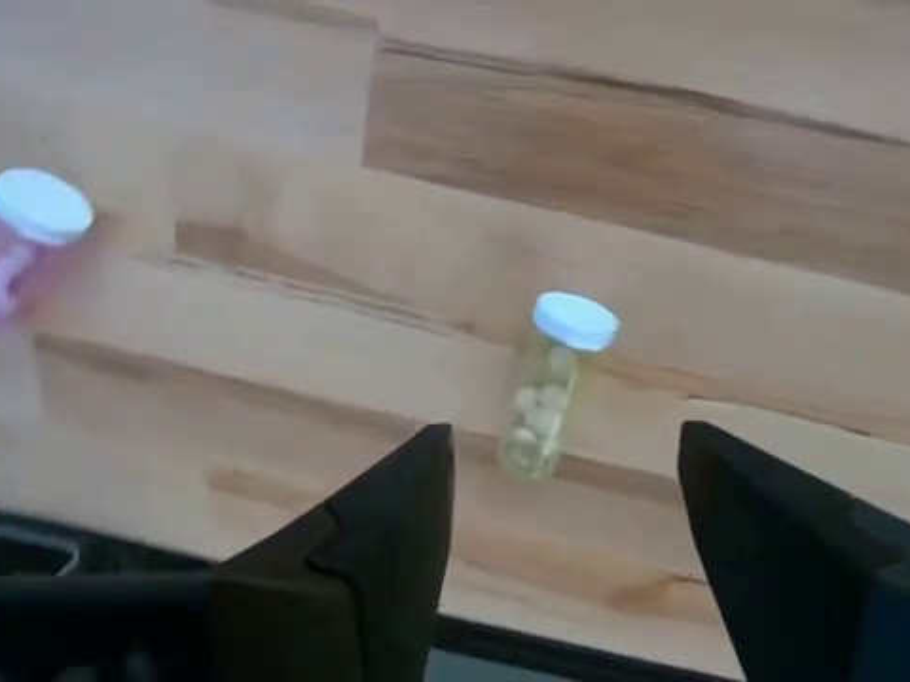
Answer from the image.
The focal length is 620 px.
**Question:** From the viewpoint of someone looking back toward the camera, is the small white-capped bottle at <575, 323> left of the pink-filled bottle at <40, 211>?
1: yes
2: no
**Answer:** 1

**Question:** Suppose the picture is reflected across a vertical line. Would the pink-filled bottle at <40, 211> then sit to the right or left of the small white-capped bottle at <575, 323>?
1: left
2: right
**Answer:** 2

